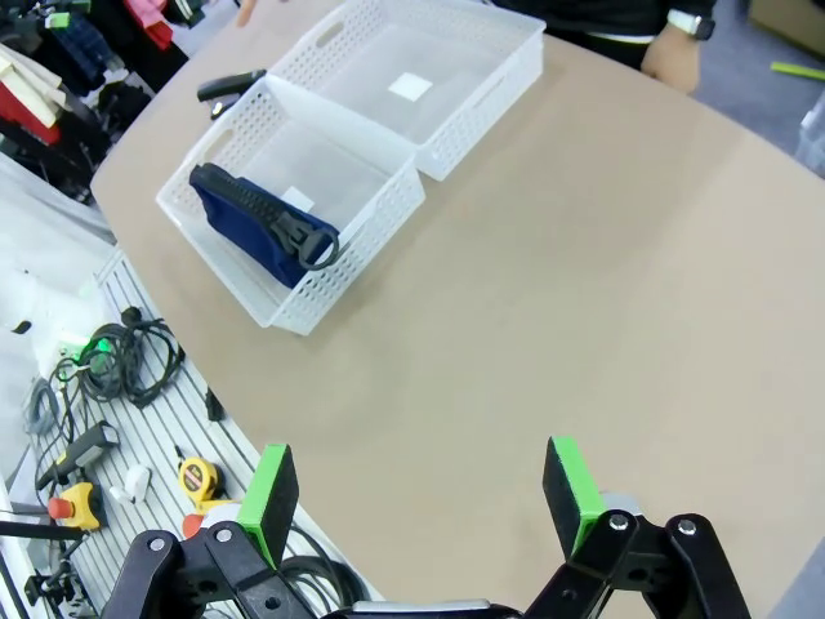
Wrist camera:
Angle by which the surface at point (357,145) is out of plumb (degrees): 10
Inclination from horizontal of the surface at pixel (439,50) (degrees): 2
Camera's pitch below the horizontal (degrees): 63
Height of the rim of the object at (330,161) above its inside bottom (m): 0.073
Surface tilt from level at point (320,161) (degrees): 0
